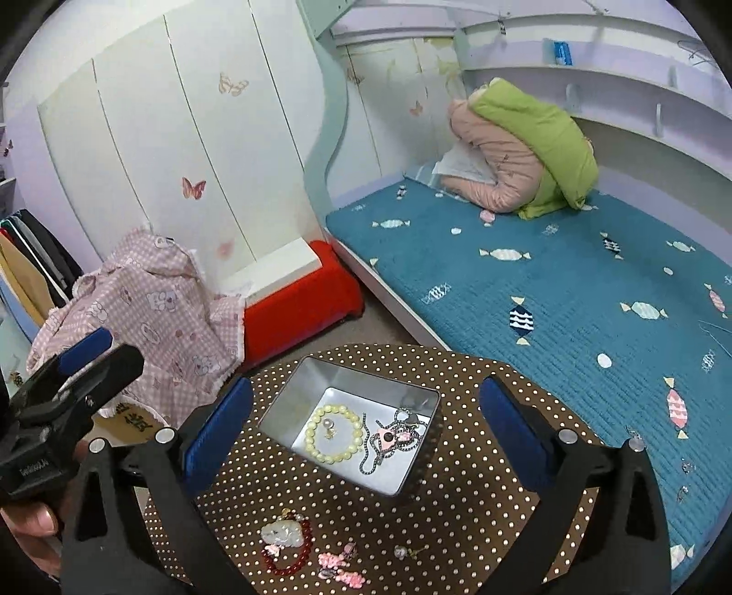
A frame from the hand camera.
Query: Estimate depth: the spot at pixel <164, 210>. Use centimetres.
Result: 104.0
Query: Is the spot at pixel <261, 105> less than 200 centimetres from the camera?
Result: Yes
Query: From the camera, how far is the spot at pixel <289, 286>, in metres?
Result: 1.191
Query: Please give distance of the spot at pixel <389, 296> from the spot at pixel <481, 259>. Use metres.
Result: 0.331
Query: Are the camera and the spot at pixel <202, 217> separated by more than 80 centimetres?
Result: Yes
